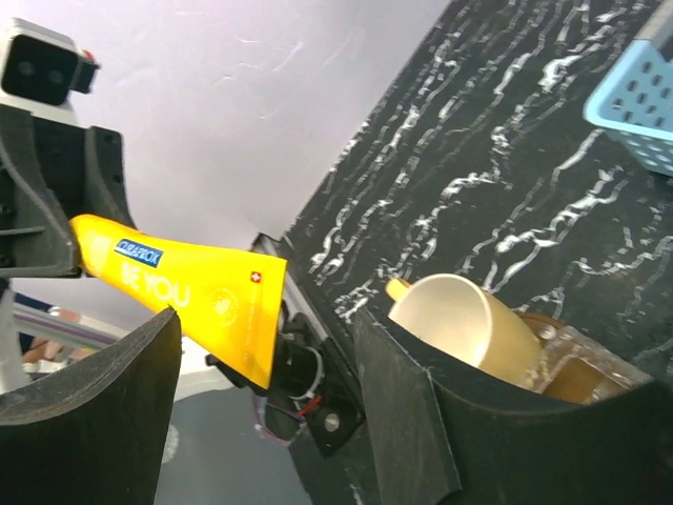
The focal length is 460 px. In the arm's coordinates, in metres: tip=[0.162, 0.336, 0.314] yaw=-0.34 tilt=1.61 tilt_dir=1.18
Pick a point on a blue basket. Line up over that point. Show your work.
Blue basket: at (653, 102)
Spot straight below the gripper: (272, 316)
Error right in the image ~ 0.150 m
Error up in the image ~ 0.220 m
Image right, in the arm's axes = (cos(yaw), sin(yaw)) = (cos(-0.34), sin(-0.34)) = (0.943, -0.333)
Image up, in the arm's axes = (-sin(yaw), cos(yaw)) = (0.333, 0.943)
Move = error right * image right + error up * image up = 0.150 * (0.943, -0.333) + 0.220 * (0.333, 0.943) = (0.215, 0.158) m
Target = tip + move = (0.162, 0.336) + (0.215, 0.158) = (0.377, 0.494) m
Length of the move = sqrt(0.215**2 + 0.158**2) = 0.267 m
Already lined up (within 0.02 m)? 0.267 >= 0.02, so no
